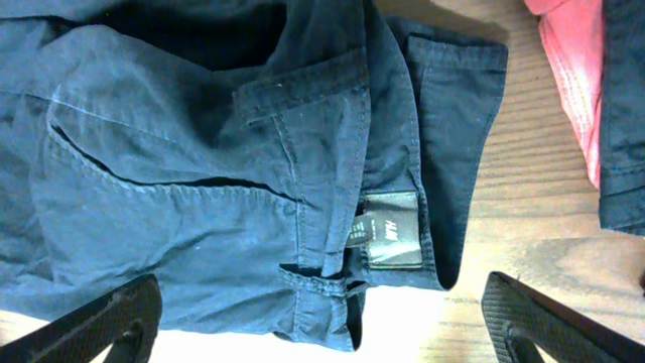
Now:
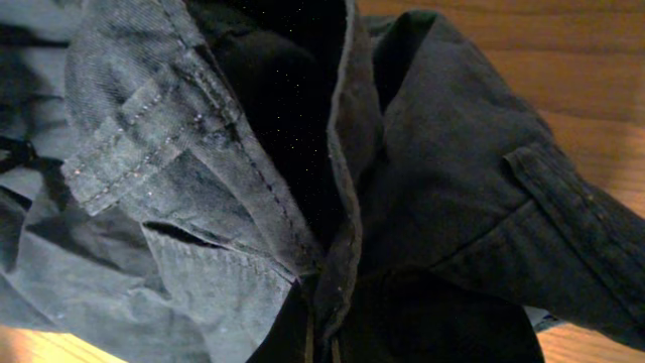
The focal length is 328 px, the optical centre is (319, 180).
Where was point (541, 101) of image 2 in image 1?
out of view
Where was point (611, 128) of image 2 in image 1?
out of view
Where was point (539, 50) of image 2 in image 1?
out of view
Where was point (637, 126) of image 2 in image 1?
out of view
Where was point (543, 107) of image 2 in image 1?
out of view
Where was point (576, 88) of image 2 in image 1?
out of view
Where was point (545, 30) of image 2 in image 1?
out of view
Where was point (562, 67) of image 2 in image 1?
out of view
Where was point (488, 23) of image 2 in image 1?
out of view
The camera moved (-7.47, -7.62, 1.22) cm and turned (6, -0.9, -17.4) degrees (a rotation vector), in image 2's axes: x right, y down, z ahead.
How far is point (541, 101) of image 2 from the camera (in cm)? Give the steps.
Match in image 1: out of view, so can't triangulate
Depth by eye ~ 16.3 cm
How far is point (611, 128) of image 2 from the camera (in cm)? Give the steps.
Match in image 1: out of view, so can't triangulate
Depth by eye ~ 15.7 cm
